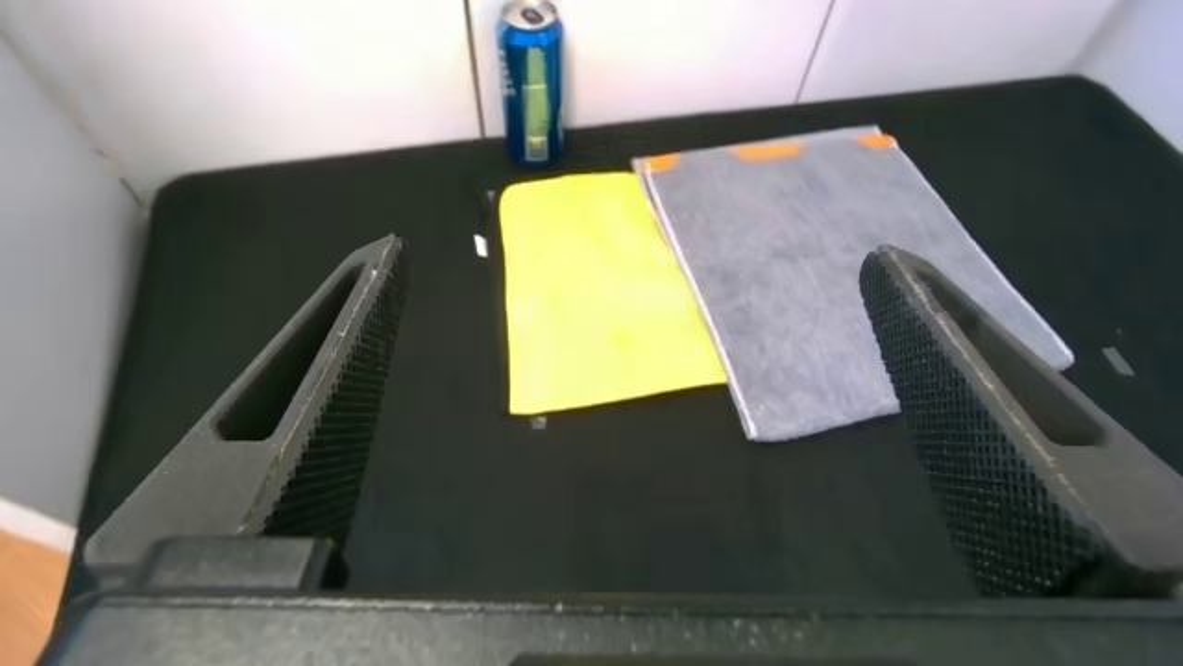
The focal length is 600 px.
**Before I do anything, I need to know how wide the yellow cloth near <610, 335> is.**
About 0.179 meters.

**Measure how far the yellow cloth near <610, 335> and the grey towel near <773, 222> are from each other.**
About 0.227 meters.

